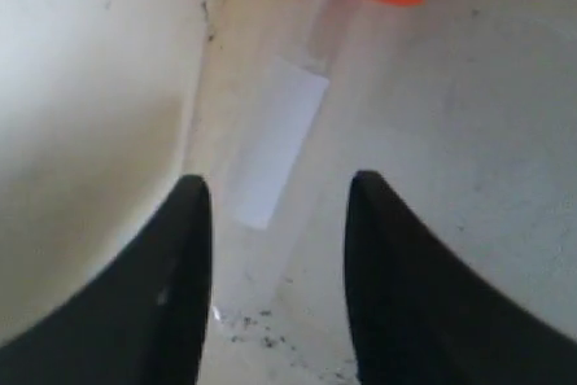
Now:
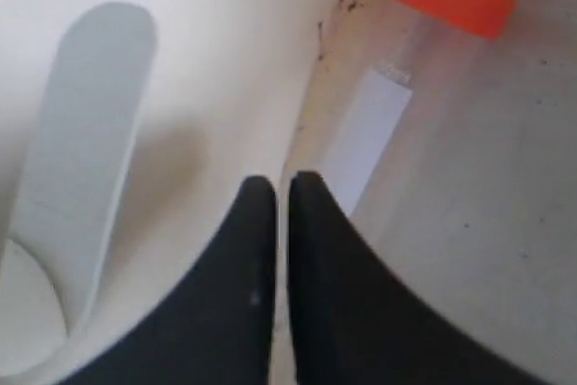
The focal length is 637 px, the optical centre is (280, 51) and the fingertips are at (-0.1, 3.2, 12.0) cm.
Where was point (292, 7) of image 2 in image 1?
out of view
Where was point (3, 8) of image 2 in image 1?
out of view
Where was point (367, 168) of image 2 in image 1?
[283, 171]
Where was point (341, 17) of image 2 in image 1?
out of view
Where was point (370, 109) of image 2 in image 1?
[280, 100]
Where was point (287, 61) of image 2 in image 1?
[169, 59]
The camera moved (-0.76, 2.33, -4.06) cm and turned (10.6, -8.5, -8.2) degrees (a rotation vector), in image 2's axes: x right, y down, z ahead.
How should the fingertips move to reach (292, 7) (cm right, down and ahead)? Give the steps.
Match in image 1: out of view, so can't triangulate
Depth ≈ 17.2 cm
Right of the camera = (x - centre x) * depth / focal length = (292 - 280) * 17.2 / 637 = 0.3 cm
Down from the camera = (y - centre y) * depth / focal length = (7 - 51) * 17.2 / 637 = -1.2 cm
From the fingertips = (right, down, depth) - fingertips = (0.3, -1.2, 17.2) - (-0.1, 3.2, 12.0) = (0.4, -4.4, 5.2) cm
Between the fingers? no
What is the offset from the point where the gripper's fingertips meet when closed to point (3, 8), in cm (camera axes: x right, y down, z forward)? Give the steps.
Match in image 1: out of view, so can't triangulate
Depth ≈ 10.1 cm
Right of the camera = (x - centre x) * depth / focal length = (3 - 280) * 10.1 / 637 = -4.4 cm
Down from the camera = (y - centre y) * depth / focal length = (8 - 51) * 10.1 / 637 = -0.7 cm
From the fingertips = (right, down, depth) - fingertips = (-4.4, -0.7, 10.1) - (-0.1, 3.2, 12.0) = (-4.3, -3.9, -1.9) cm
Between the fingers? no
